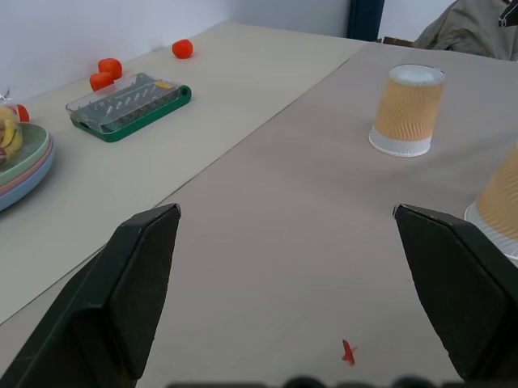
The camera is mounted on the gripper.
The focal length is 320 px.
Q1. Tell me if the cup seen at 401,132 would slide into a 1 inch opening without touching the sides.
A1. No.

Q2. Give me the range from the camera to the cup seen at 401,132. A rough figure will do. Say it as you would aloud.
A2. Fifteen inches.

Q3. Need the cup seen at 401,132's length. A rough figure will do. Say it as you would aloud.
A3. Four inches.

